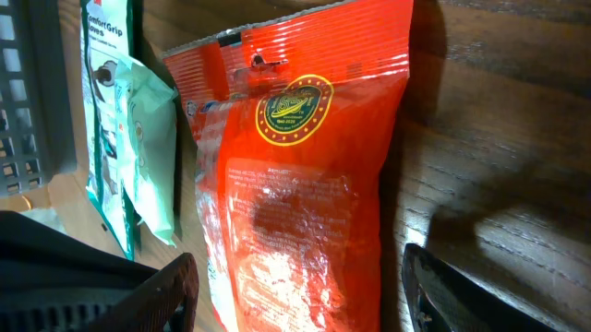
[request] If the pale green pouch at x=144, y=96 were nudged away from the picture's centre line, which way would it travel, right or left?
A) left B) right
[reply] A) left
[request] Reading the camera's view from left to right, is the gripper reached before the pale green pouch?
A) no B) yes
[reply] A) no
